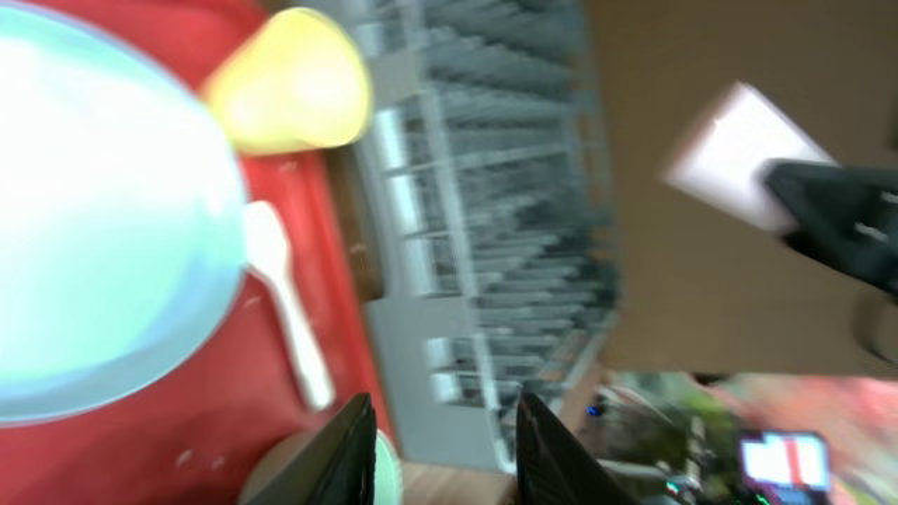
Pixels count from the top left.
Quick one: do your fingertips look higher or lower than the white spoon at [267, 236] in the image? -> The fingertips are lower in the image.
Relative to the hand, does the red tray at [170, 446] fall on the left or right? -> Left, no doubt.
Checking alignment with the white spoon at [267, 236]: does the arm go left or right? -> Hmm, left.
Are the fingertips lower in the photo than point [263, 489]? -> No.
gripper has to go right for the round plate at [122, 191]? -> No
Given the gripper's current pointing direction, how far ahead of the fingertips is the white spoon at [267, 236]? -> 20.8 centimeters along the approach axis.
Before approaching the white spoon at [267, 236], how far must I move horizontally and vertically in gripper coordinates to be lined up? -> Move 12.2 centimeters left and 5.2 centimeters down.
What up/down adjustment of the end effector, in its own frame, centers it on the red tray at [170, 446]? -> Move the gripper 13.7 centimeters down.
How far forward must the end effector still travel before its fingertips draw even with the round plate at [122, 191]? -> I'd say 16.1 centimeters.
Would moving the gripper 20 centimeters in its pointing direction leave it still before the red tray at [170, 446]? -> No
